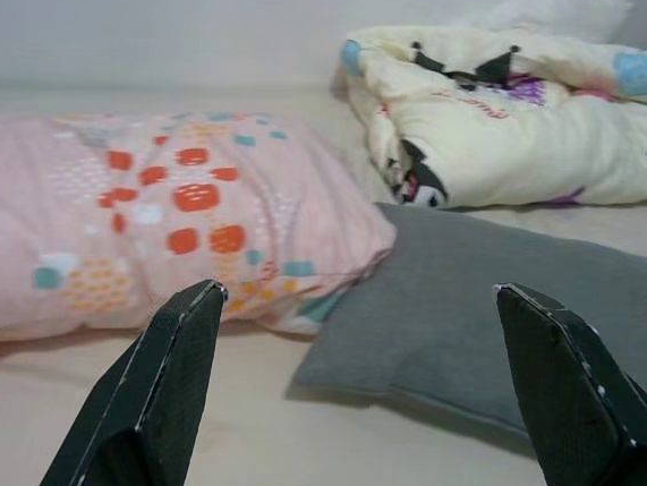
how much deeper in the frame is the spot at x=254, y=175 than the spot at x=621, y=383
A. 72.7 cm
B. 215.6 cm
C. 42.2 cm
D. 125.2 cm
C
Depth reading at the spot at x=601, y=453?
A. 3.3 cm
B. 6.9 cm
B
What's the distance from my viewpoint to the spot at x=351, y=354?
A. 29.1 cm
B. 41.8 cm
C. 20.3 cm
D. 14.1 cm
B
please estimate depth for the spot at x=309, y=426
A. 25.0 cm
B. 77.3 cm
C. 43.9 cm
C
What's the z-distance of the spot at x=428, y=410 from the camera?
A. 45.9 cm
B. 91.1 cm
A
